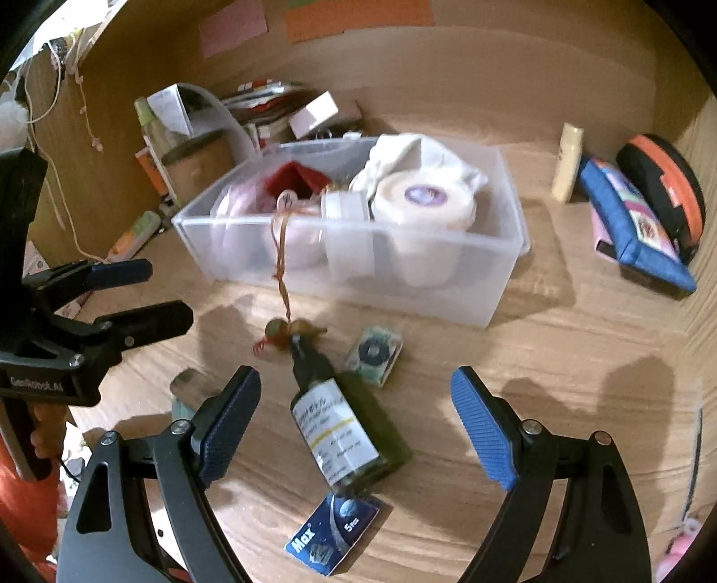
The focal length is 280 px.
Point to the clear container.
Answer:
(447, 286)

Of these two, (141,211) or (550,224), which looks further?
(141,211)

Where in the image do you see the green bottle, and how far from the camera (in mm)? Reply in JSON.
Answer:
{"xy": [345, 420], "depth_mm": 106}

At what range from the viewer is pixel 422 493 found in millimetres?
111

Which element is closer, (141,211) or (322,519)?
(322,519)

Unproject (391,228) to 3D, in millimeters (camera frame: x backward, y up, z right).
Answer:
(-134, 35, 19)

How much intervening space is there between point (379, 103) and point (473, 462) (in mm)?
401

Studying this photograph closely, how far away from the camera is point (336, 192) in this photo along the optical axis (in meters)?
0.18

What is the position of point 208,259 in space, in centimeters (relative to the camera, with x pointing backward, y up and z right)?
(-22.1, 3.5, -13.0)

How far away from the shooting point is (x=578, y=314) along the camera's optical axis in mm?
161

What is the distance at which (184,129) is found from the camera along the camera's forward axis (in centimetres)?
23.4

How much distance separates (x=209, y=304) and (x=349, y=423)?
0.18 meters

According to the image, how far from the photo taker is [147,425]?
0.15m

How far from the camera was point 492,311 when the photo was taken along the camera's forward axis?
6.16 inches

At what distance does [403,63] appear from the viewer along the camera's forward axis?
25.3 centimetres

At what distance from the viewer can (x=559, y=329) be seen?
15.7cm

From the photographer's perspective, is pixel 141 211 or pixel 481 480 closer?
pixel 481 480

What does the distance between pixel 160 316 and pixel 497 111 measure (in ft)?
1.29

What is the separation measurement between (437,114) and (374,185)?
0.19 metres

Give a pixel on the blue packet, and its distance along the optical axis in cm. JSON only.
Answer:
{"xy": [334, 534], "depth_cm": 9.6}
